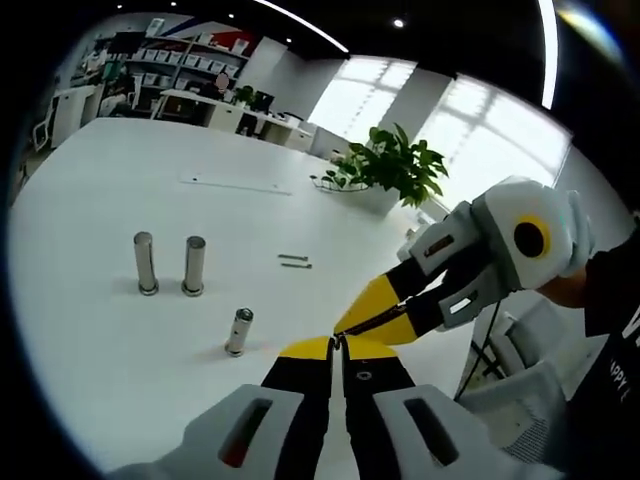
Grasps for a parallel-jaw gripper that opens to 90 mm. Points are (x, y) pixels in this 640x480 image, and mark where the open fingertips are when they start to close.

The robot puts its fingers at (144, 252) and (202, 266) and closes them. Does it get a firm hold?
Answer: No

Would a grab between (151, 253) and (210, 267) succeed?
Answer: No

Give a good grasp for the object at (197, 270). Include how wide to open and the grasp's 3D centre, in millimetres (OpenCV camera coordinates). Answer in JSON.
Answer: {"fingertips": [[175, 256], [209, 278]], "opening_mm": 45, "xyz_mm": [-138, 23, 173]}

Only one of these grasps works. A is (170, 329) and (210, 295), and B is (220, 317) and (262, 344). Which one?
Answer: B

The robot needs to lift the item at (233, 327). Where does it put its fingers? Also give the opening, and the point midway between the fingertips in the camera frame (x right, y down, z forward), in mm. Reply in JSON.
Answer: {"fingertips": [[219, 325], [258, 340]], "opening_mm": 35, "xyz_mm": [-78, 74, 152]}

